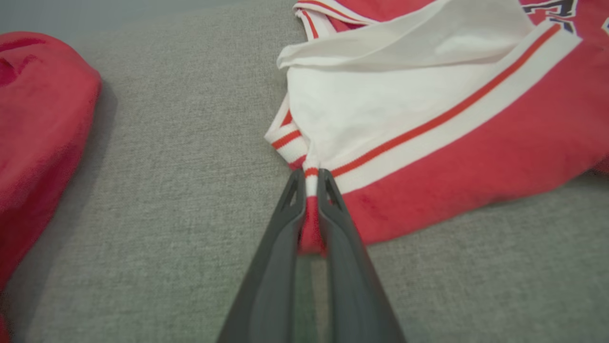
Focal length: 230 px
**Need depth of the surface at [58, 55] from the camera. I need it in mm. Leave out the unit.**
152

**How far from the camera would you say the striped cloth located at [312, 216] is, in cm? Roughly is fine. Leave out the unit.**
9

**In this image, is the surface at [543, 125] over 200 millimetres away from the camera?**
no

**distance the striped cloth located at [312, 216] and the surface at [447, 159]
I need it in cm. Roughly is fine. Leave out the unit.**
6

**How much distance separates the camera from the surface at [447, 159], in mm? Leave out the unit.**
97

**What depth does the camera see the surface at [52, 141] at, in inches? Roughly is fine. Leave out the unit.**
4

